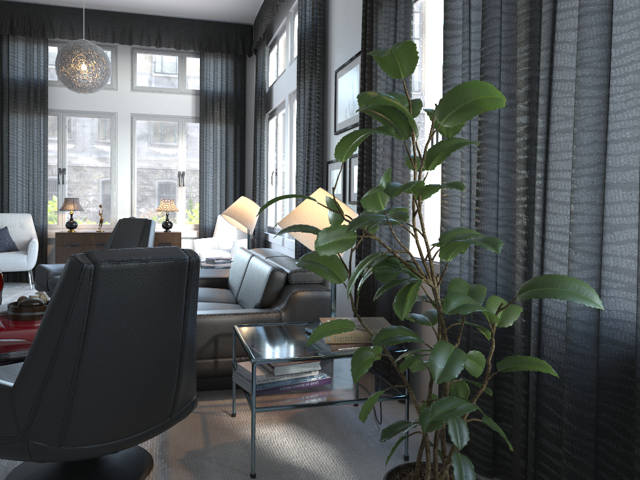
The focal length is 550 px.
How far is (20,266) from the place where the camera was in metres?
5.97

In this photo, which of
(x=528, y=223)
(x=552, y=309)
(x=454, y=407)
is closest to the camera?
(x=454, y=407)

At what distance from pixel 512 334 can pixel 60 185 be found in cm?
626

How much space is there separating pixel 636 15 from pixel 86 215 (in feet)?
21.7

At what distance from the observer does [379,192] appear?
51.0 inches

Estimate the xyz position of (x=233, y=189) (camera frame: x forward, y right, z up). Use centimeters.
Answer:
(721, -113, 37)

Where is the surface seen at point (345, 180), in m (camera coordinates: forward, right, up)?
(3.83, 0.18, 0.25)

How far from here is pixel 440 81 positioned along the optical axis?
263cm

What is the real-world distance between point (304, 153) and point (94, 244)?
329 centimetres

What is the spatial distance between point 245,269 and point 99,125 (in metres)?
4.29

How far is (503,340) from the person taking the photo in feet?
6.25

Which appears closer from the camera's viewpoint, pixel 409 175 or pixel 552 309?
pixel 552 309

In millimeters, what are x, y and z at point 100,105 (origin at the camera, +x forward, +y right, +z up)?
(6873, -2719, 1388)

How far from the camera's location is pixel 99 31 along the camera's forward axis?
667 cm

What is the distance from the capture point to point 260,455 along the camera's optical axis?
6.84 feet

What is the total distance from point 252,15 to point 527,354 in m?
6.15

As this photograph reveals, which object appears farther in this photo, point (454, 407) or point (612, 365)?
point (612, 365)

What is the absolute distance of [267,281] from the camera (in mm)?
2859

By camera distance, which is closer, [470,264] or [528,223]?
[528,223]

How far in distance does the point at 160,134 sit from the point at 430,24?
5.07 meters

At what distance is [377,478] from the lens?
6.30 feet

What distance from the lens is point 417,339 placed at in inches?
55.6

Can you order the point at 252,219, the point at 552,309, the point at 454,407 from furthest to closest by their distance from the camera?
the point at 252,219, the point at 552,309, the point at 454,407
